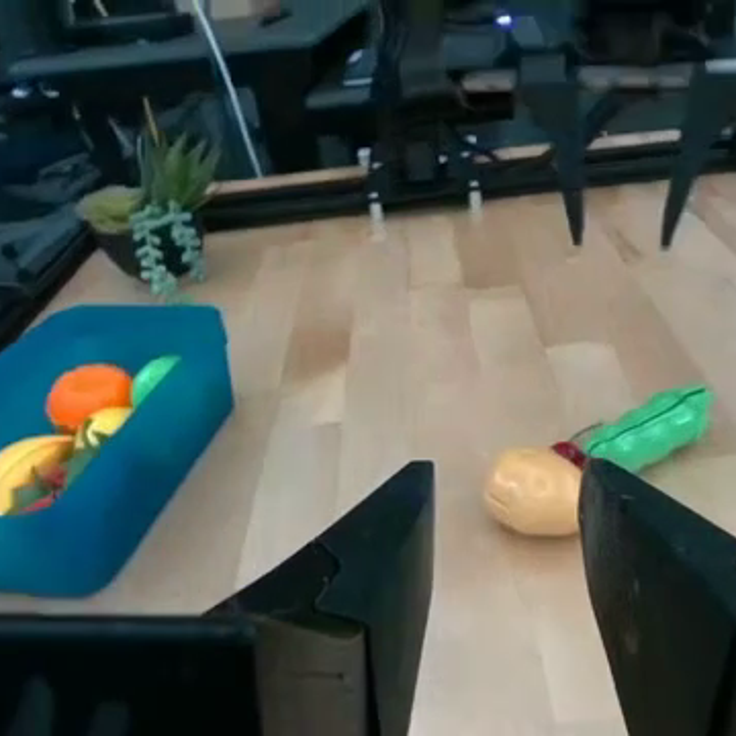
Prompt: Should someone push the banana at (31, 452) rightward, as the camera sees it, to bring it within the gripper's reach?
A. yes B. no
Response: A

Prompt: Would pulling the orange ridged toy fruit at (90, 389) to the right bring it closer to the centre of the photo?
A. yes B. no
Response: A

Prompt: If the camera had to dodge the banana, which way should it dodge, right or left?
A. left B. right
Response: B

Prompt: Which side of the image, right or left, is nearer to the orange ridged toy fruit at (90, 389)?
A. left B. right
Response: A

